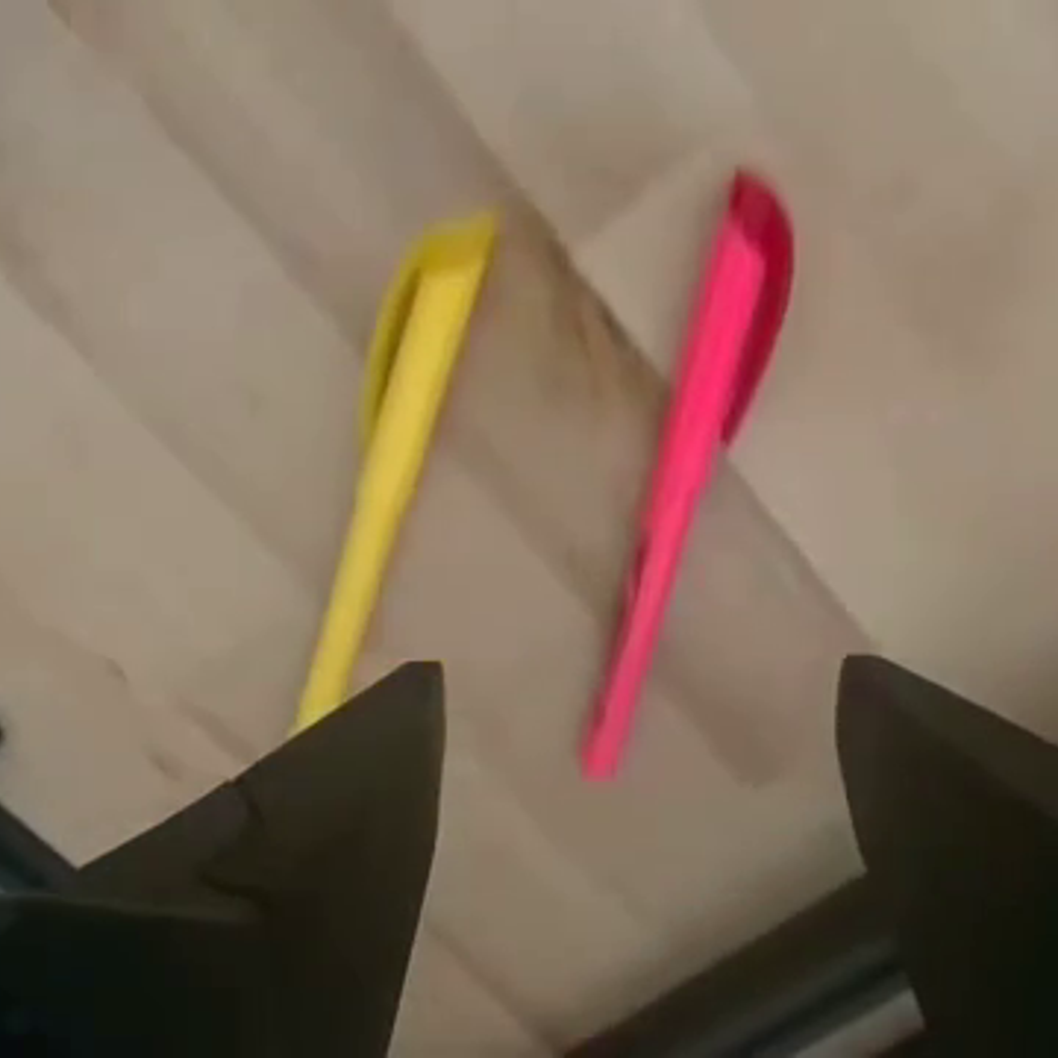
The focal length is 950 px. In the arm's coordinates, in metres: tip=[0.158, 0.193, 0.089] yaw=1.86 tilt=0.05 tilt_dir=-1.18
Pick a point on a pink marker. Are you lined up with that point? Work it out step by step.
Pink marker: at (750, 263)
Spot straight below the gripper: (627, 448)
Error right in the picture ≈ 0.022 m
Error up in the picture ≈ 0.040 m
Picture right, in the arm's axes = (cos(yaw), sin(yaw)) = (cos(1.86), sin(1.86)) = (-0.285, 0.958)
Picture up, in the arm's axes = (-sin(yaw), cos(yaw)) = (-0.958, -0.285)
Move = error right × picture right + error up × picture up = 0.022 × (-0.285, 0.958) + 0.040 × (-0.958, -0.285) = (-0.045, 0.010) m
Target = tip + move = (0.158, 0.193) + (-0.045, 0.010) = (0.113, 0.203) m
Length of the move = √((-0.045)² + 0.010²) = 0.046 m
Lined up (within 0.02 m)? 0.046 ≥ 0.02, so no
